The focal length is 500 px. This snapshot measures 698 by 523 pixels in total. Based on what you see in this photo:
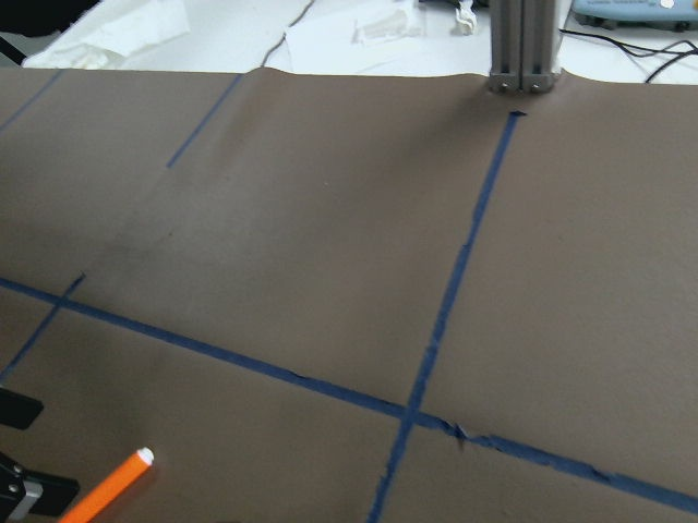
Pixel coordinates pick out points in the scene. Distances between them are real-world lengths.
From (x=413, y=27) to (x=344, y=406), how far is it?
715 millimetres

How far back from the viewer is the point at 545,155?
49.1 centimetres

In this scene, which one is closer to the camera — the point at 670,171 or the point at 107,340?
the point at 670,171

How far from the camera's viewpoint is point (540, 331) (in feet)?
1.27

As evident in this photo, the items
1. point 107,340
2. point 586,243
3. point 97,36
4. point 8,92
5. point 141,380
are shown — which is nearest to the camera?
point 586,243

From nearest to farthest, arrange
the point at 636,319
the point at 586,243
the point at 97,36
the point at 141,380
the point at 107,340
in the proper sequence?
the point at 636,319, the point at 586,243, the point at 141,380, the point at 107,340, the point at 97,36

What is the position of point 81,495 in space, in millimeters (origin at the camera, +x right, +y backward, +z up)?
(-216, -404, -190)

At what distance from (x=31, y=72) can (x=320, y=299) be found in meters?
0.84

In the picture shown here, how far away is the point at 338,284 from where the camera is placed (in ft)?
1.52

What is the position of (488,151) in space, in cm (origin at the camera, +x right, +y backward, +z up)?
(14.0, -51.4, 11.0)

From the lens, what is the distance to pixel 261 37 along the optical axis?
3.286ft

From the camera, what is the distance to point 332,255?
48.7 centimetres

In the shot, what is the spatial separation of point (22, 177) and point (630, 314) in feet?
2.56

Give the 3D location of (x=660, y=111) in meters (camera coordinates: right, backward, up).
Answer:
(0.300, -0.486, 0.143)

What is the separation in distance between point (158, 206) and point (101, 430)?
268mm

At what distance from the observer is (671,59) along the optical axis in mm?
661

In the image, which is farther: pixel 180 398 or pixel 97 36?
pixel 97 36

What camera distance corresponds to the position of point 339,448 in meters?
0.38

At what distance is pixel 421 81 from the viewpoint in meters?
0.61

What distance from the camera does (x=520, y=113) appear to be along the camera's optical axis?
0.53 metres

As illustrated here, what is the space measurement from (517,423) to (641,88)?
37.4 cm

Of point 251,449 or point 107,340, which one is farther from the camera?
point 107,340

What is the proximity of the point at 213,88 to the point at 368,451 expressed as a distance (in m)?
0.57
